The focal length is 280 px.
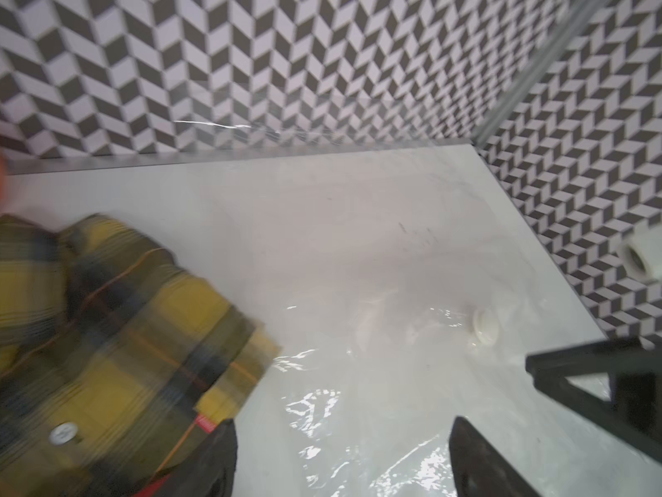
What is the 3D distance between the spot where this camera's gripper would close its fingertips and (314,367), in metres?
0.241

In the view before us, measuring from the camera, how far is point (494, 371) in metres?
0.407

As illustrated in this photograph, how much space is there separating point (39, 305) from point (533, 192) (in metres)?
0.816

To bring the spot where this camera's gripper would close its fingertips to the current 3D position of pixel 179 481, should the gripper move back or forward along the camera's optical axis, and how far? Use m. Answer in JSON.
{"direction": "back", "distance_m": 0.033}

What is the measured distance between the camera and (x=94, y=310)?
0.726 ft

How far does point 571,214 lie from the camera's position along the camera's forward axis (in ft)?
1.933

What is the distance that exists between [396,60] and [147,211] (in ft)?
1.335

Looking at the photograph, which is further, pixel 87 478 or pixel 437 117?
pixel 437 117

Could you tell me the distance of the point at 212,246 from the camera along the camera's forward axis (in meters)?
0.348

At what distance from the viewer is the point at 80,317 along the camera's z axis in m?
0.218

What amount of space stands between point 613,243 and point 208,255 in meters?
0.708

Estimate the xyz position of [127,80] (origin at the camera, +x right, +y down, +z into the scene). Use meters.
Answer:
(-0.221, -0.169, 0.294)

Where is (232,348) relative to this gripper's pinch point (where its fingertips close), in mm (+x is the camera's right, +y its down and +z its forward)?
(-89, 36, 164)

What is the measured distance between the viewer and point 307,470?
0.270m

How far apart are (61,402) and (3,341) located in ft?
0.191

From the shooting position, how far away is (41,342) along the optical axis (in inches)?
8.00

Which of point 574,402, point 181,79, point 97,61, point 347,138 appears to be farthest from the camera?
point 347,138

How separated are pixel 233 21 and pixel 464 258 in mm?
464

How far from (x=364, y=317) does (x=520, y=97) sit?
0.577 meters

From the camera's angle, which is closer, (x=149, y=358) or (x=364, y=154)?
(x=149, y=358)

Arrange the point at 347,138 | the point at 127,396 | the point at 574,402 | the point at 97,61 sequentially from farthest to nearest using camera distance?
1. the point at 347,138
2. the point at 97,61
3. the point at 127,396
4. the point at 574,402

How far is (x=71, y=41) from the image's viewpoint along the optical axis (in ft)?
0.821

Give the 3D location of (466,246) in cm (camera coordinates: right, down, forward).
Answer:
(24.5, -0.2, 52.0)

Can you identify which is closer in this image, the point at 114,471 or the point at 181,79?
the point at 114,471

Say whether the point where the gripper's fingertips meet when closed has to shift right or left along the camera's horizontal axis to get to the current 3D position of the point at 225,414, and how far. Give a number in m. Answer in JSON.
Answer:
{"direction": "left", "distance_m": 0.087}

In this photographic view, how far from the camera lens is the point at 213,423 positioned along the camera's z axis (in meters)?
0.225

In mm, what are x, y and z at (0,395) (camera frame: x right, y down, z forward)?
(-234, 97, 182)
